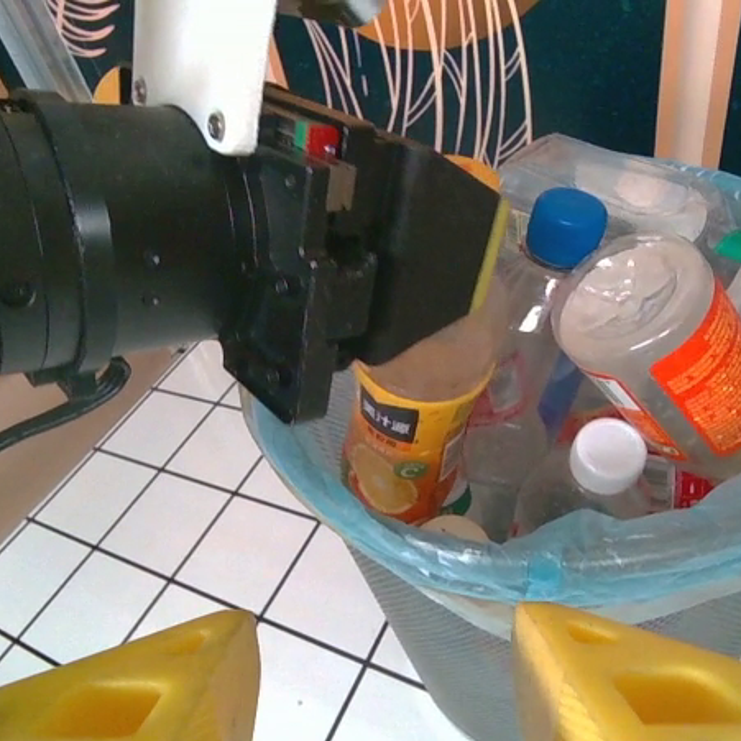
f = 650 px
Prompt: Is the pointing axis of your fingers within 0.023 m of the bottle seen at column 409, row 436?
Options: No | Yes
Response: No

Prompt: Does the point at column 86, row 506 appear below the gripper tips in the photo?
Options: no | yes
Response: no

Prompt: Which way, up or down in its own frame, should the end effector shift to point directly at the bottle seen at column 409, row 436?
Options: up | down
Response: down

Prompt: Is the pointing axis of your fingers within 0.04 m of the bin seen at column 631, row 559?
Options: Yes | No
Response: No

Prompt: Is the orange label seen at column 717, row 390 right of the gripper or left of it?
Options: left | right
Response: right

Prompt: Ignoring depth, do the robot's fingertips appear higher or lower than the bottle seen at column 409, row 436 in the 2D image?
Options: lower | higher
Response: lower

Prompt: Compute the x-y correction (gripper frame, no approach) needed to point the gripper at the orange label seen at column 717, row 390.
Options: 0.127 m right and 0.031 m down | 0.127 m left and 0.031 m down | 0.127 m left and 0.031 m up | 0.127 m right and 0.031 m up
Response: 0.127 m right and 0.031 m down

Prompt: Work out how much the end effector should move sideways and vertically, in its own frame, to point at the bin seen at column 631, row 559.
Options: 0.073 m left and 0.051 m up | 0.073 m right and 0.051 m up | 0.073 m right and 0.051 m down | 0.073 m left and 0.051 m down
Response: 0.073 m right and 0.051 m down

